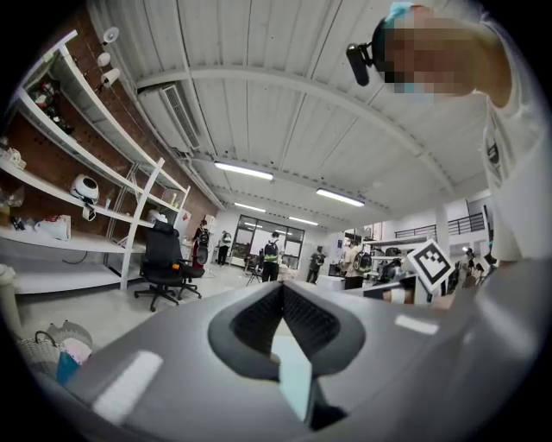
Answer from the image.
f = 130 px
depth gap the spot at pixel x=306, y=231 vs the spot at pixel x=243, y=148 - 2.9 m
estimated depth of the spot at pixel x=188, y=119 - 1.5 m
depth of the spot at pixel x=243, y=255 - 5.0 m
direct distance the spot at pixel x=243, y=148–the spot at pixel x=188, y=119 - 1.1 m
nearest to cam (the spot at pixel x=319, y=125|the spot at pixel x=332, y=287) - The spot at pixel x=319, y=125
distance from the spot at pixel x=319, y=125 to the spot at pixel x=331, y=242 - 4.7 m
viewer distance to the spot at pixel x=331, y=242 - 5.3 m
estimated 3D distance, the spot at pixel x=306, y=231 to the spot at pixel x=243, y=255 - 2.7 m
